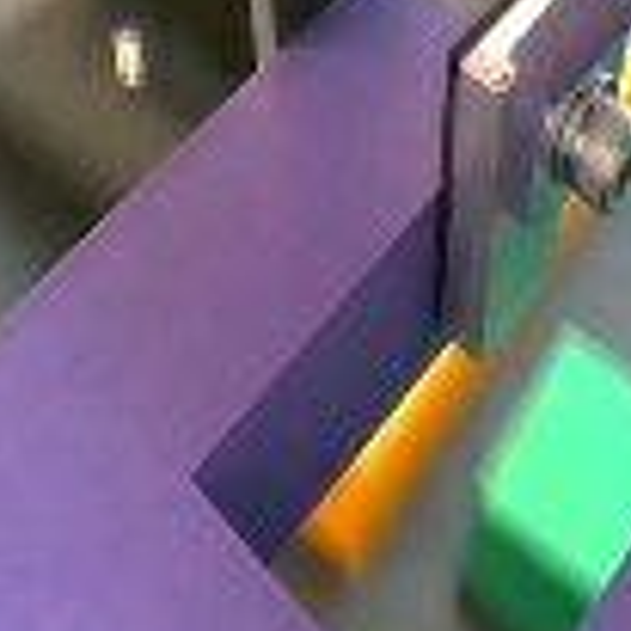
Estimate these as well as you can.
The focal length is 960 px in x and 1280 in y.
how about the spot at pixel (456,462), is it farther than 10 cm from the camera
yes
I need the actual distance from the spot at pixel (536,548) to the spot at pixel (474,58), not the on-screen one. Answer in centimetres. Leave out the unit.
11.1
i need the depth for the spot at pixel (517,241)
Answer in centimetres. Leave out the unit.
14.1
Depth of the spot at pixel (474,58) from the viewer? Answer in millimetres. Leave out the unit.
123
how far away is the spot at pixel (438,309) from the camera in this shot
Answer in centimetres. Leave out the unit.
15.0
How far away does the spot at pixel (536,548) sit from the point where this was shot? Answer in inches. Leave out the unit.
8.3
